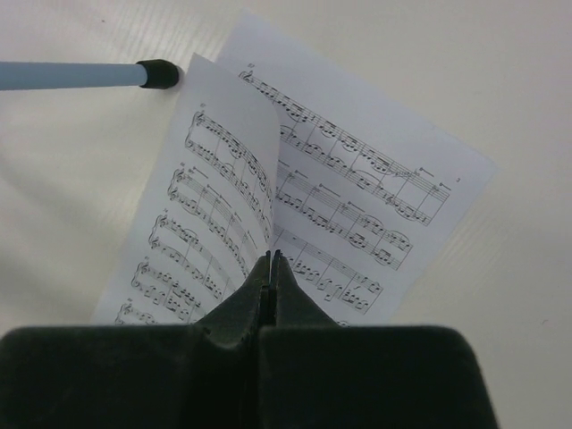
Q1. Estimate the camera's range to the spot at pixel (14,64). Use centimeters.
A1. about 17.4 centimeters

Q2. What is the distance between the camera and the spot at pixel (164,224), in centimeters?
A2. about 28.1 centimeters

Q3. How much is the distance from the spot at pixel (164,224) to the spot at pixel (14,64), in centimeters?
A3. about 14.0 centimeters

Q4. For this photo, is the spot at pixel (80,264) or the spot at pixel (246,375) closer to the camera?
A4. the spot at pixel (246,375)

